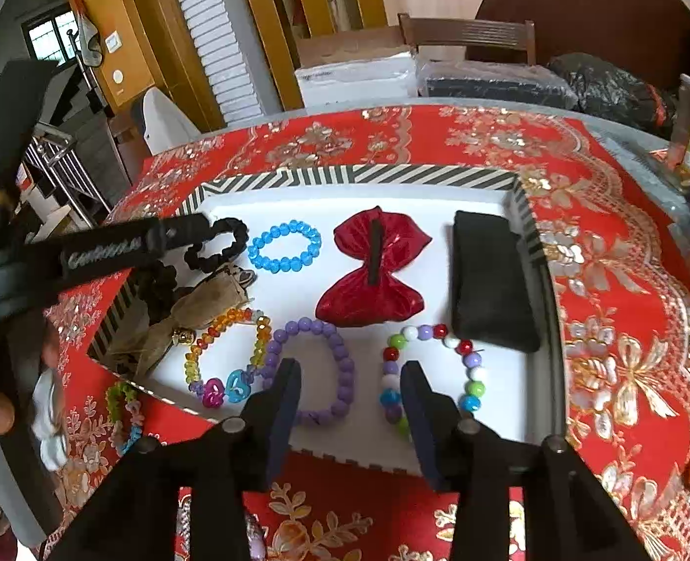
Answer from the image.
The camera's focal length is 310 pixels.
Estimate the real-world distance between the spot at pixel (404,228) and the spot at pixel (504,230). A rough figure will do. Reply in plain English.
The straight-line distance between the spot at pixel (404,228) and the spot at pixel (504,230) is 0.07 metres.
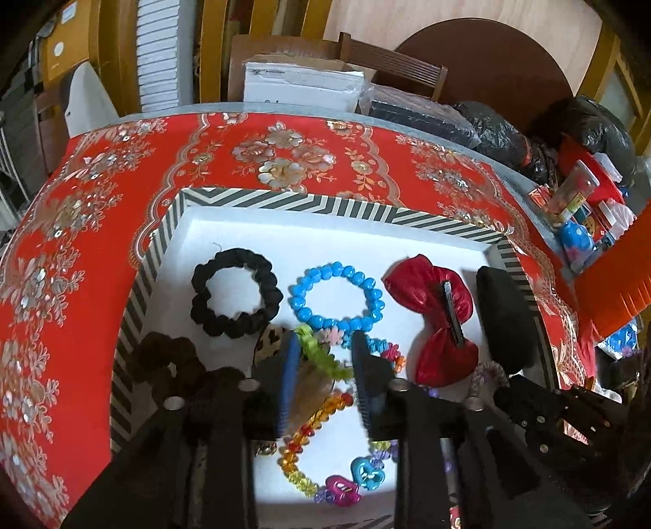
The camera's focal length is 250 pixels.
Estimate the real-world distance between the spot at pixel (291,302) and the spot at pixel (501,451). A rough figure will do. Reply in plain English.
The straight-line distance between the spot at pixel (291,302) and the spot at pixel (501,451) is 0.15 metres.
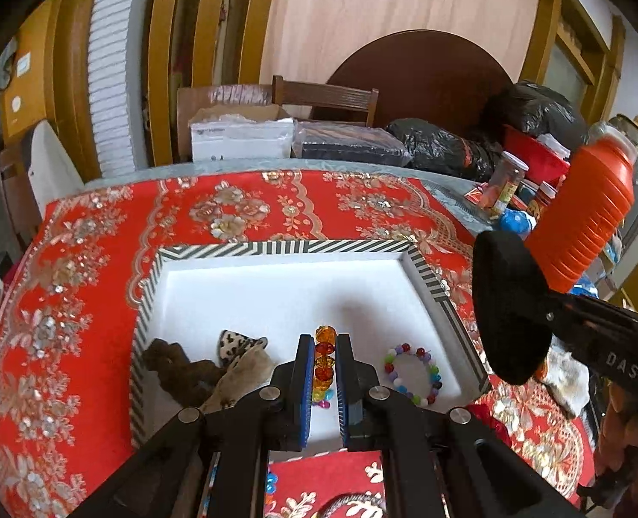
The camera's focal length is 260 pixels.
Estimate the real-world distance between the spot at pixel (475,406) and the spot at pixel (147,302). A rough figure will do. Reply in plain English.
The straight-line distance between the spot at pixel (475,406) and the spot at pixel (147,302) is 0.36 metres.
